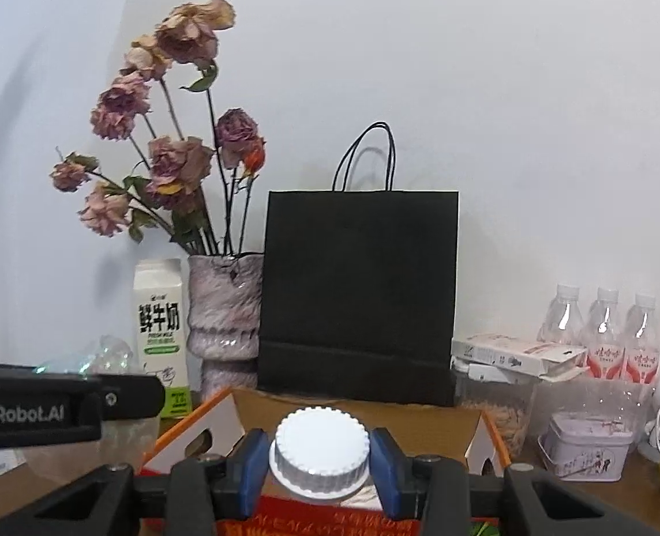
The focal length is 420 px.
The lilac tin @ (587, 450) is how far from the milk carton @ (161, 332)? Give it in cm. 58.9 centimeters.
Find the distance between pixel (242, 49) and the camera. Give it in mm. 691 millimeters.
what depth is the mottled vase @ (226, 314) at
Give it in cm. 57.8 centimeters.
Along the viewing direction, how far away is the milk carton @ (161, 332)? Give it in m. 0.578 meters.
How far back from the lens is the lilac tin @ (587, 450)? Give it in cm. 41.0 centimeters.
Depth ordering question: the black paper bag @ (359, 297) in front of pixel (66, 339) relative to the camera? Yep.
